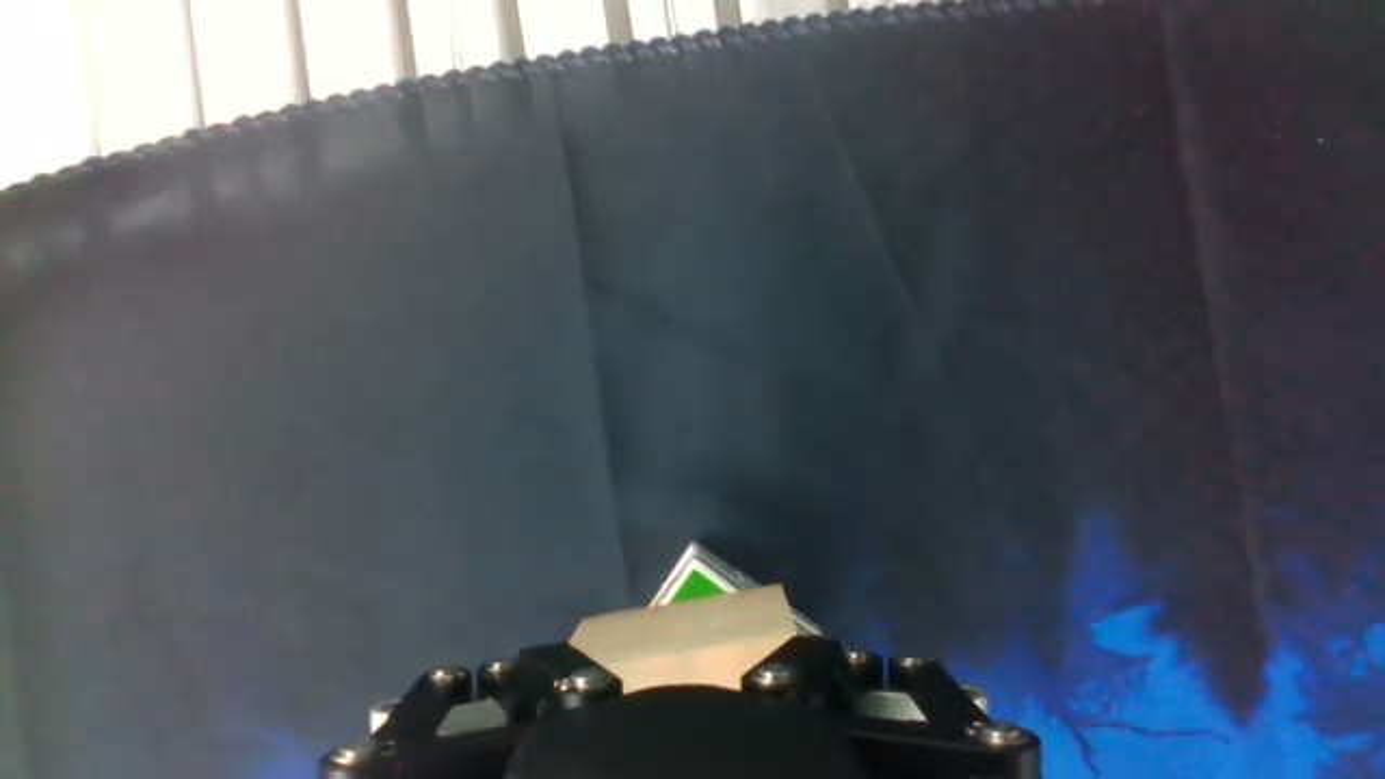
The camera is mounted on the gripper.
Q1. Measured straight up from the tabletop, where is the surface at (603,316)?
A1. 0.000 m

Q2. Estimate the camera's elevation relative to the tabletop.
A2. 0.345 m

